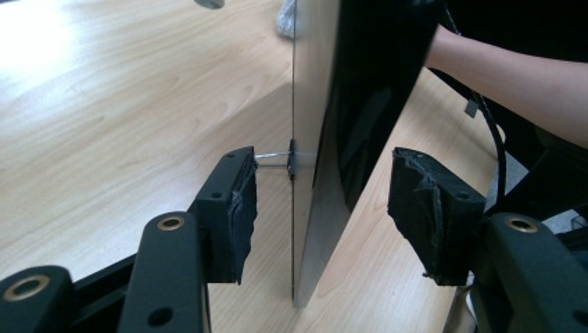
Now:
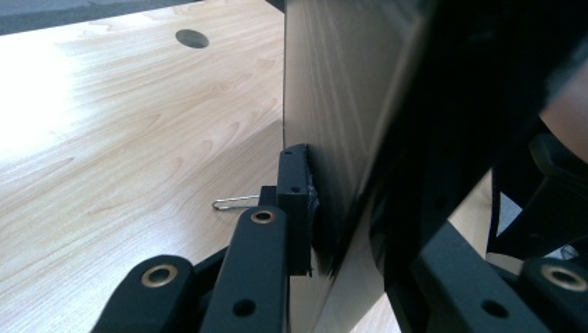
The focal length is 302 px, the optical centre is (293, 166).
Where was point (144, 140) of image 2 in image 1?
[165, 102]
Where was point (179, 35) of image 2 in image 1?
out of view
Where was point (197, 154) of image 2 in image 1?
[213, 116]
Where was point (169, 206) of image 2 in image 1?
[189, 162]
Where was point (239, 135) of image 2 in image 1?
[252, 98]
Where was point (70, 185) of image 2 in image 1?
[102, 141]
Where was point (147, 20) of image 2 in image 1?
out of view
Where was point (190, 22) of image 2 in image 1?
out of view
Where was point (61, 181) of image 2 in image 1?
[95, 137]
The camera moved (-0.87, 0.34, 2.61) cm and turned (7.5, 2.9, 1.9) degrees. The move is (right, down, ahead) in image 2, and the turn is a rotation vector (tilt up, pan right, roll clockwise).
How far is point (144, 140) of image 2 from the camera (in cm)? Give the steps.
Same point in image 1: (165, 102)
Lens distortion: small
Without the rotation = (165, 102) rotated by (-7.5, -2.9, -1.9) degrees = (148, 146)
Parallax in y = 146 − 140 = 6 px, too small to triangulate
Estimated depth ≈ 31.4 cm
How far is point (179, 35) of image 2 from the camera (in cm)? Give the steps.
Same point in image 1: out of view, so can't triangulate
Estimated depth ≈ 45.0 cm
